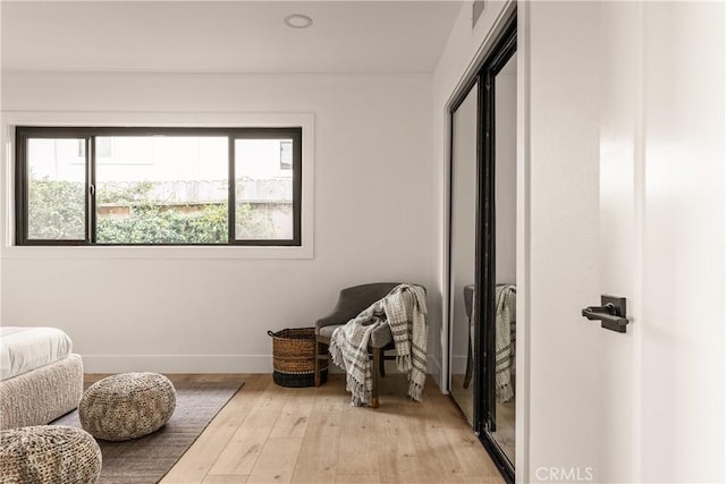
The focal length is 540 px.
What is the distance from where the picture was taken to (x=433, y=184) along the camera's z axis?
4441 millimetres

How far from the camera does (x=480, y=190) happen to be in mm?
2916

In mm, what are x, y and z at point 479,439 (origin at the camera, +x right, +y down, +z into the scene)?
(624, 1060, 2926)

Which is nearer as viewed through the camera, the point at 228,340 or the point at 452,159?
the point at 452,159

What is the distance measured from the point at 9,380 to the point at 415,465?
2114mm

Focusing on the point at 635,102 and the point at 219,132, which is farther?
the point at 219,132

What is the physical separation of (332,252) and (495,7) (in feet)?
8.30

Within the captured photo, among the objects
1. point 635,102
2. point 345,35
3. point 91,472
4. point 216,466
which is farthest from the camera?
point 345,35

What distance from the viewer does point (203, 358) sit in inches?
177

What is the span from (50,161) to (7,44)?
1.08m

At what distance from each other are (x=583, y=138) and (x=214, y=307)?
3.57 m

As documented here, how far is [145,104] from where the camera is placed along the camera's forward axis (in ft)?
14.8

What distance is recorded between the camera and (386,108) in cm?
450

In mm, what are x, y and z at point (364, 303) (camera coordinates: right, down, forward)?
(13, 483, 4297)

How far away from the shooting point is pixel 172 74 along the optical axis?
14.7ft

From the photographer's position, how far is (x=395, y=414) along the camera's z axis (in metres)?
3.38

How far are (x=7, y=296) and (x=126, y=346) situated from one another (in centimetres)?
107

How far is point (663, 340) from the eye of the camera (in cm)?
96

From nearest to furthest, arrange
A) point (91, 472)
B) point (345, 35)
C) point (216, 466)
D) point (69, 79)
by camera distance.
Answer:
point (91, 472), point (216, 466), point (345, 35), point (69, 79)

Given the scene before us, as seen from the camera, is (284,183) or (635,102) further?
(284,183)

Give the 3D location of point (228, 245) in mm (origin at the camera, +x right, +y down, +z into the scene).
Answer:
(-1131, 29, 4586)

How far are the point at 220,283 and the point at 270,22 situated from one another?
2.13m

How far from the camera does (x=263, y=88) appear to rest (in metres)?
4.50
